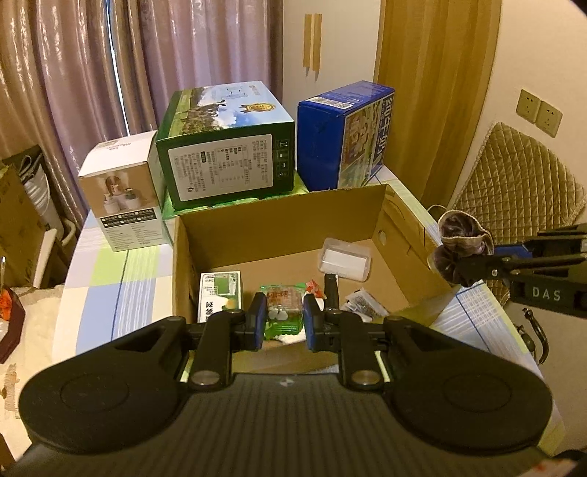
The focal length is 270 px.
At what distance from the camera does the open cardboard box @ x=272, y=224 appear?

Roughly 42.0 cm from the viewpoint.

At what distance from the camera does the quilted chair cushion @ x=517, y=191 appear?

Roughly 62.6 cm from the viewpoint.

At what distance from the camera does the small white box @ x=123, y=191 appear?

Roughly 39.3 cm from the viewpoint.

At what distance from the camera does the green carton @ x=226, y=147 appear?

Roughly 37.0 cm from the viewpoint.

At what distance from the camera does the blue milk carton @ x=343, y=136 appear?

Roughly 42.7 cm from the viewpoint.

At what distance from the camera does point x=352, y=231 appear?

Roughly 48.1 cm from the viewpoint.

